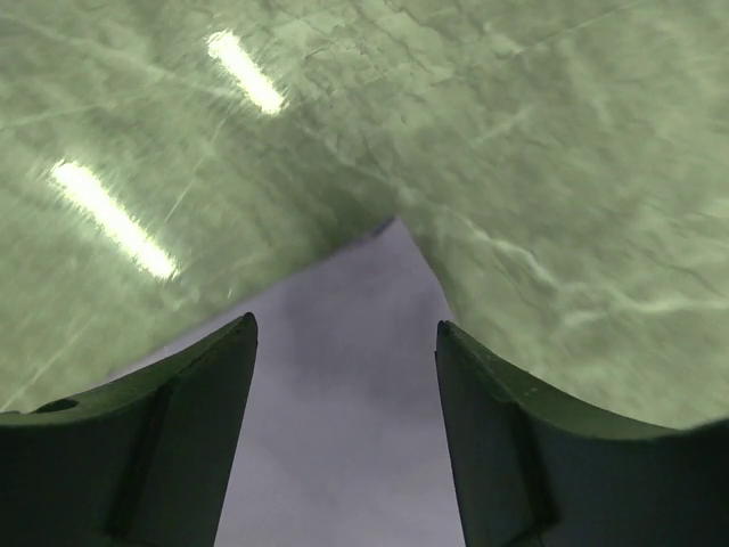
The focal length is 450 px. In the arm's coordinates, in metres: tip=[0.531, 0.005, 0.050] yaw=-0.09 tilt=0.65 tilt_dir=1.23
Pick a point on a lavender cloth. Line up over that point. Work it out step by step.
Lavender cloth: at (343, 464)
Where the gripper would land: (332, 296)
Gap right in the picture ≈ 0.004 m
Gap up in the picture ≈ -0.083 m
Picture right, in the arm's axes = (cos(yaw), sin(yaw)) = (cos(-0.09), sin(-0.09)) = (0.996, -0.090)
Picture up, in the arm's axes = (-sin(yaw), cos(yaw)) = (0.090, 0.996)
Move = gap right * picture right + gap up * picture up = 0.004 * (0.996, -0.090) + (-0.083) * (0.090, 0.996) = (-0.003, -0.083) m
Target = tip + move = (0.531, 0.005) + (-0.003, -0.083) = (0.528, -0.078) m
Distance to move = sqrt((-0.003)^2 + (-0.083)^2) = 0.083 m
Lined up before moving (within 0.02 m)? 0.083 >= 0.02, so no
